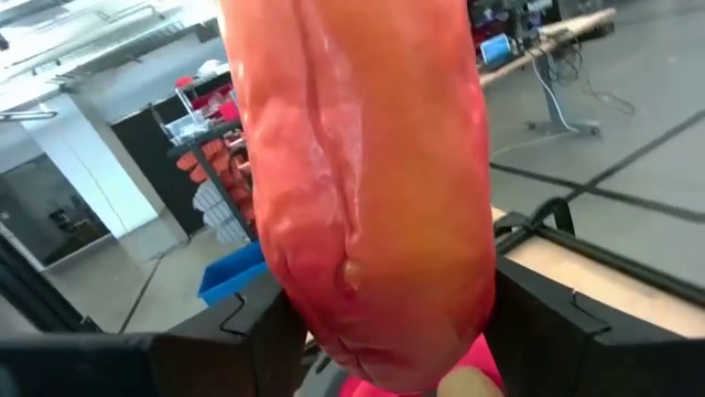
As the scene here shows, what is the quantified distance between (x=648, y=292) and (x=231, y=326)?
1.997 ft

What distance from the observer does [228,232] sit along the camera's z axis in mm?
2588

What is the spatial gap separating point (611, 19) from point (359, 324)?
3.28 metres

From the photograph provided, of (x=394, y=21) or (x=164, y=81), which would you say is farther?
(x=164, y=81)

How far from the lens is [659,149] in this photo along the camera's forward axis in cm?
214.1

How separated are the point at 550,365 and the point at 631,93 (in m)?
3.76

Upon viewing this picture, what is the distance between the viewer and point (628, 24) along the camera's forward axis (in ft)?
14.74

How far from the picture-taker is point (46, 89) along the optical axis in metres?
4.11

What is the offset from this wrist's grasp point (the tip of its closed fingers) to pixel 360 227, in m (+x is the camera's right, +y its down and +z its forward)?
(-0.009, -0.013, -0.040)

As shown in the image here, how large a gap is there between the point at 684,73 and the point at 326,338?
3950 mm

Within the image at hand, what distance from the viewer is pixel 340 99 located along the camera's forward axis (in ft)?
0.21

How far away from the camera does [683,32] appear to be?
3.52m

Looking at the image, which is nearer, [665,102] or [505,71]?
[505,71]

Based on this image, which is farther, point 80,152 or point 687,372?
point 80,152

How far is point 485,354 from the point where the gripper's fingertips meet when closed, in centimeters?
24.0

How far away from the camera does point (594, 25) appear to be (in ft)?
7.83

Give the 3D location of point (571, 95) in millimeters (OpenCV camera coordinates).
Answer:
(2108, -1016, 3413)

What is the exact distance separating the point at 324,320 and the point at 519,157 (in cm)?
309.7

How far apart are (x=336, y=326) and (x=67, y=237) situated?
603.4cm

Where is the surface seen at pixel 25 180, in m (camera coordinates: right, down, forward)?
(-4.094, -0.248, 4.378)

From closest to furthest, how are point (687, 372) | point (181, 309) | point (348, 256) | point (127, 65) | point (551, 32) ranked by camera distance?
point (687, 372)
point (348, 256)
point (551, 32)
point (181, 309)
point (127, 65)

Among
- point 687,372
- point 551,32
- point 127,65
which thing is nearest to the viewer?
point 687,372

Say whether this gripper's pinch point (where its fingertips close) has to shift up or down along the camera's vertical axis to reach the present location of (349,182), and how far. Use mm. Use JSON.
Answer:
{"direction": "up", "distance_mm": 22}

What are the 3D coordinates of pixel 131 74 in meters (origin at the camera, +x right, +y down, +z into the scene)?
(-2.687, -1.519, 4.249)

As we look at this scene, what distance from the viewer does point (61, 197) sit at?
452.8 cm

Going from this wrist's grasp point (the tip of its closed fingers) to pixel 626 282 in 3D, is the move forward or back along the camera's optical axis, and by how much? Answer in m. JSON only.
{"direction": "forward", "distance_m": 0.400}

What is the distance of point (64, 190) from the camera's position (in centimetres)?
450.6
